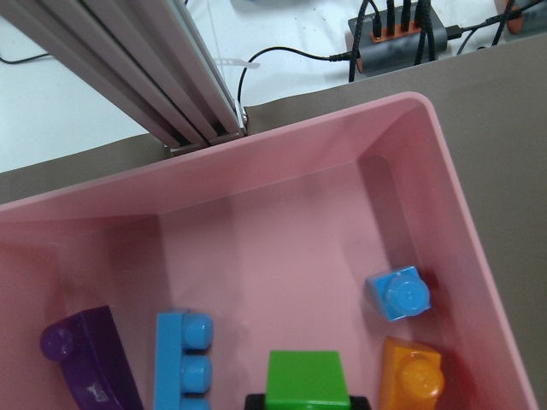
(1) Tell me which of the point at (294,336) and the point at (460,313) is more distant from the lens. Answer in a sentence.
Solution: Between the point at (294,336) and the point at (460,313), the more distant from the lens is the point at (294,336).
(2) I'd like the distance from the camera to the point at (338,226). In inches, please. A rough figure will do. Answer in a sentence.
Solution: The z-distance from the camera to the point at (338,226) is 13 inches.
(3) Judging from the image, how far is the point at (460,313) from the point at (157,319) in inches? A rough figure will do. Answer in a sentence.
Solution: The vector from the point at (460,313) to the point at (157,319) has a length of 9 inches.
